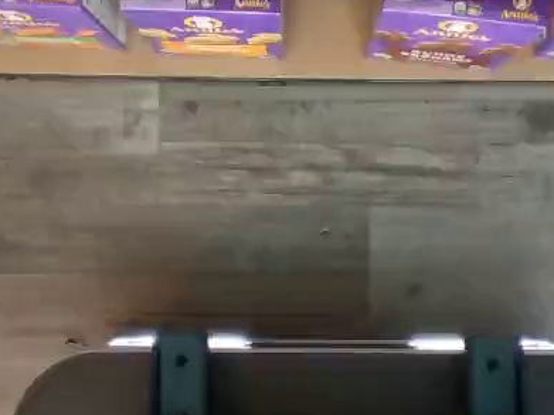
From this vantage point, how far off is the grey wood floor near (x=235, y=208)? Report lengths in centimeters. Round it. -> It's about 99 centimeters away.
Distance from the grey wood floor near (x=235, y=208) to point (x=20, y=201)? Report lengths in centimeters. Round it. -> Somewhere around 25 centimeters.
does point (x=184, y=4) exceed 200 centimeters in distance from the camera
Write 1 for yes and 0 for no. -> 0
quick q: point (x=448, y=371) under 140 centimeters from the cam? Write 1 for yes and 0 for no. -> 1
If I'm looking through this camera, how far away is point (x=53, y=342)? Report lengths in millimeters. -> Close to 997 millimeters.
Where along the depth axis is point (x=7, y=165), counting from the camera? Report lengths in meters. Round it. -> Estimated at 1.00 meters.
